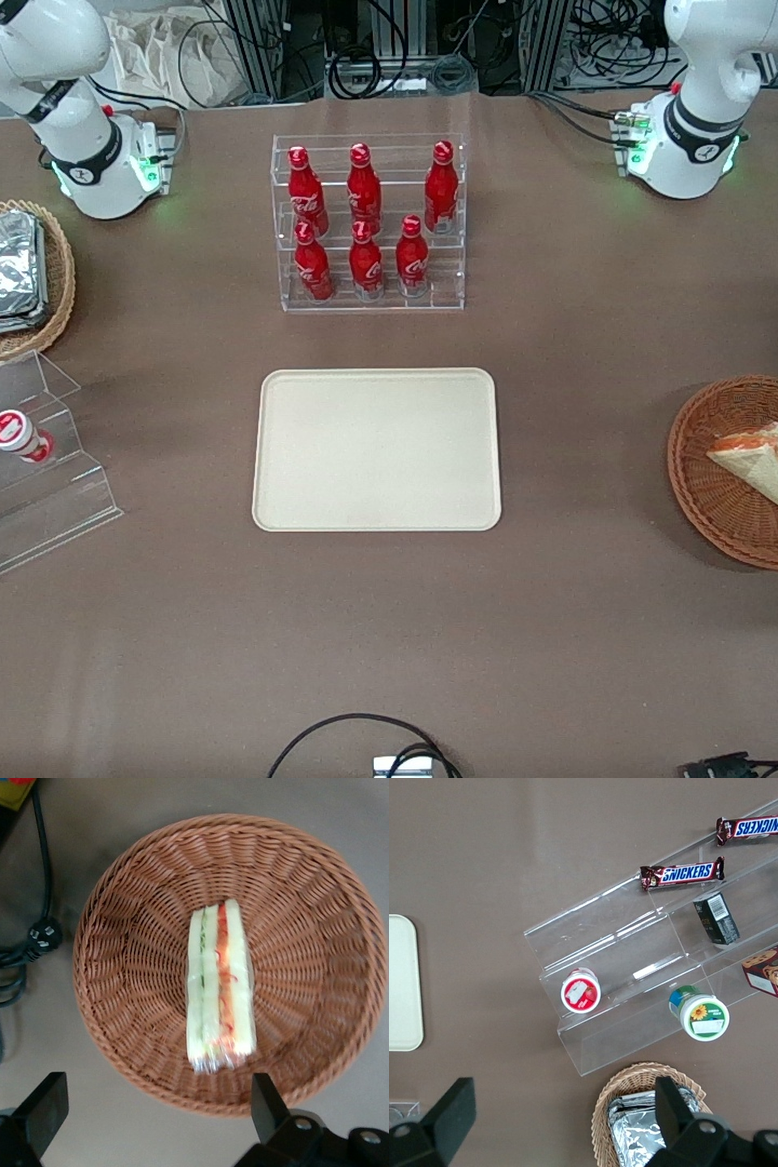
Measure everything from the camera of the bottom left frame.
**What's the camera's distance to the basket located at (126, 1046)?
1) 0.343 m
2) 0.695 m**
1

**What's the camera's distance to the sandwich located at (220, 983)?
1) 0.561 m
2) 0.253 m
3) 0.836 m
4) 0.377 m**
2

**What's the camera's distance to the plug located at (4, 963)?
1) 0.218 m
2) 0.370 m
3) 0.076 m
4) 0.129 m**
2

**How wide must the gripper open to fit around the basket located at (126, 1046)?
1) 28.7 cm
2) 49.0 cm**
1

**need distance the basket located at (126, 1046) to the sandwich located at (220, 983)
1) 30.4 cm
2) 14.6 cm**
2

